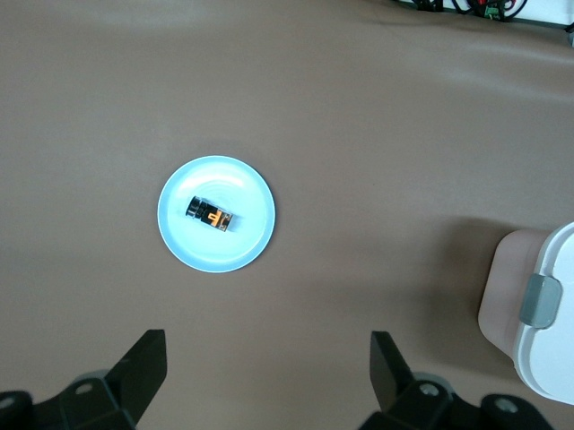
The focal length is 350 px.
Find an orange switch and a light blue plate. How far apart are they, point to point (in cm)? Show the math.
Orange switch: at (211, 214), depth ≈ 52.9 cm
Light blue plate: at (244, 245), depth ≈ 56.7 cm
Offset in the image plane ≈ 6.7 cm
Depth offset = 56.7 − 52.9 = 3.8 cm
Total distance = √(offset in the image plane² + depth offset²) = √(6.7² + 3.8²) = 7.7 cm
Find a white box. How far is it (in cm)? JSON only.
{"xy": [549, 359], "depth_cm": 43.3}
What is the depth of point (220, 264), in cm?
56.2
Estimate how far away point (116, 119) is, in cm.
55.7
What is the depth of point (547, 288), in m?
0.43
